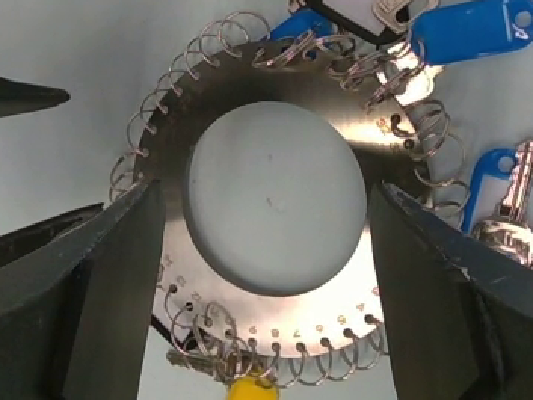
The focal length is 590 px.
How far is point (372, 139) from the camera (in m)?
0.248
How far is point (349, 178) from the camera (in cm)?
25.4
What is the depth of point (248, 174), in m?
0.273
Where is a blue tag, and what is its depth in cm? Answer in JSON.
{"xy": [494, 26], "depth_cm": 22.2}
